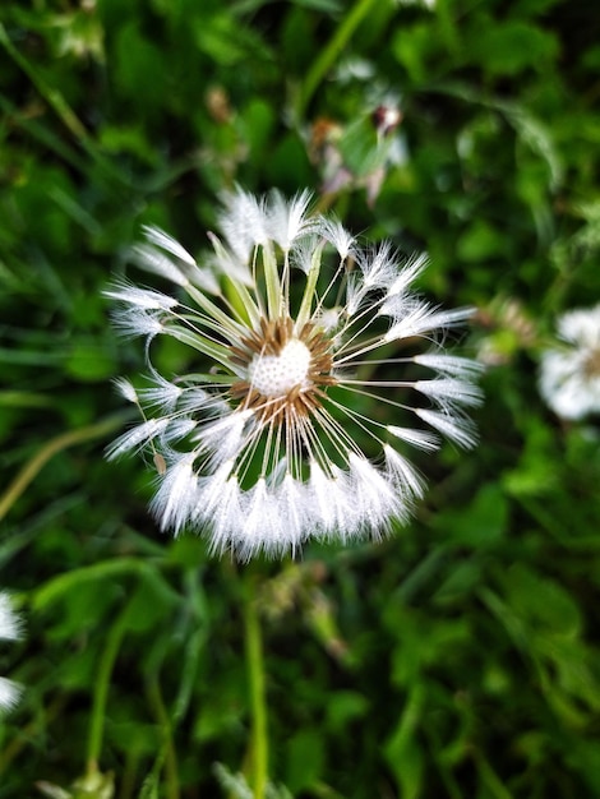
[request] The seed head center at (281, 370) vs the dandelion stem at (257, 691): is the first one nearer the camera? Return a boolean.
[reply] True
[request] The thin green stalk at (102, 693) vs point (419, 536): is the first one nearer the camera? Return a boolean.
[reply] True
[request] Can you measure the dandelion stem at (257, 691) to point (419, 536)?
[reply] The distance is about 5.0 cm.
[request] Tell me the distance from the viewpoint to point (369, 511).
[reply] 15.4 cm.
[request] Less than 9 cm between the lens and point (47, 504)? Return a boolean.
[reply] False
